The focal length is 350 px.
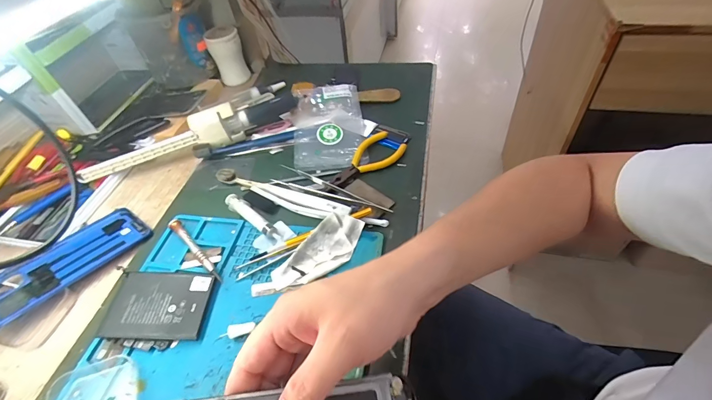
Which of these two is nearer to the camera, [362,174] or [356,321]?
[356,321]

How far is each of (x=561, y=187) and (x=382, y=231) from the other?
173 millimetres

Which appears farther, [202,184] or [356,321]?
[202,184]

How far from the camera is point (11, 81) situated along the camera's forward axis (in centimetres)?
43.2

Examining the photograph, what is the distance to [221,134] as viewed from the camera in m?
0.464

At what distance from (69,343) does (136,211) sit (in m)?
0.160

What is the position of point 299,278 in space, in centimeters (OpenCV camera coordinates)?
(-5.5, 7.6, 33.9)

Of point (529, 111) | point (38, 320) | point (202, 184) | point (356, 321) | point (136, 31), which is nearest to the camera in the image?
point (356, 321)

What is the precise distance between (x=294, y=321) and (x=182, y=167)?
1.186 ft

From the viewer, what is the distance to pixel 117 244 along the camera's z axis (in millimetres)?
392

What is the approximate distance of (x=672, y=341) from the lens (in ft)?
2.890

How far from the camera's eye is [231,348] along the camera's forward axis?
11.97 inches

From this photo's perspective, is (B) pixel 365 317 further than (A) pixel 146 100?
No

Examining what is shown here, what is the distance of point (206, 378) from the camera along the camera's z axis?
0.289 m

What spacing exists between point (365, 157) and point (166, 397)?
317mm

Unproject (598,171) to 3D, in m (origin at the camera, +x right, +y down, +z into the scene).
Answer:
(0.225, -0.027, 0.323)

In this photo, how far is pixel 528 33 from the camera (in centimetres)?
101.5

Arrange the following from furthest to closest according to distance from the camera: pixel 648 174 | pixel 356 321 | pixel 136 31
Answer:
pixel 136 31 → pixel 648 174 → pixel 356 321

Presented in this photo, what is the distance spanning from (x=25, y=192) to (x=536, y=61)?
1146 mm

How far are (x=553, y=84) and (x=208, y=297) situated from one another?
1122 millimetres

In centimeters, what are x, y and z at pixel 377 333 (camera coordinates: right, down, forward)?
(1.2, 7.4, 19.3)

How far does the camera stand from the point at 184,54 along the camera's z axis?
551mm

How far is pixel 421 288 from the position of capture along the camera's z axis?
0.690 ft
